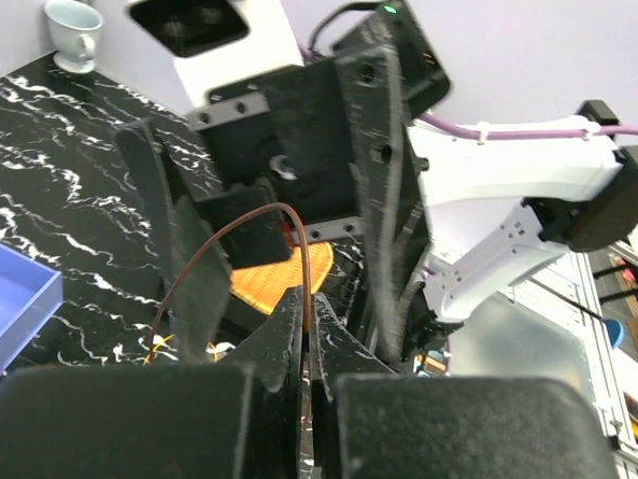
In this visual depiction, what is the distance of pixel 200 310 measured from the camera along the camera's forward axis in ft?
0.66

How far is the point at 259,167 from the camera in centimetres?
22.9

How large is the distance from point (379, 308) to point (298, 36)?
0.67 meters

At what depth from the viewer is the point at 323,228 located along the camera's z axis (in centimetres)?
23.8

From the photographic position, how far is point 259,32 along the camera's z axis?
0.20 m

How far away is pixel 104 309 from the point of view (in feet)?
1.78

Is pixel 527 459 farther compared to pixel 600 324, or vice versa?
pixel 600 324

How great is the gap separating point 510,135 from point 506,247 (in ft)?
0.59

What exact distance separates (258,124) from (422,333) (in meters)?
0.47

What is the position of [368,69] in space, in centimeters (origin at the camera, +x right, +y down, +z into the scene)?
(2.0, -6.9, 17.1)

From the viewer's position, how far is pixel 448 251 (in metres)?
0.92

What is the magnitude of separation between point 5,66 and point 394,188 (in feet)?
2.64

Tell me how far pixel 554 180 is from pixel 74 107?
0.74 metres

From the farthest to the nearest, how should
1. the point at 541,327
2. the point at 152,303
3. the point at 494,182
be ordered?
the point at 541,327 > the point at 152,303 > the point at 494,182

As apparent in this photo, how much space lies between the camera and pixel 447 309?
0.57 metres

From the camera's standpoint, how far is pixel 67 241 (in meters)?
0.57

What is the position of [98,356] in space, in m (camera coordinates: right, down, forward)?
(-0.271, 0.144, 0.505)

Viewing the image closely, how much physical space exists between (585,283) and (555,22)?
2.397ft

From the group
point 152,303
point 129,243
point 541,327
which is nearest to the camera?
point 152,303

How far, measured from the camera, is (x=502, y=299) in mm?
906

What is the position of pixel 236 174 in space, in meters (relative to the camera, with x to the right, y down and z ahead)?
(-0.046, -0.036, 0.232)

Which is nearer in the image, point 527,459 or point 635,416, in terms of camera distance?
point 527,459

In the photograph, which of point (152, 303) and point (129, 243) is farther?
point (129, 243)
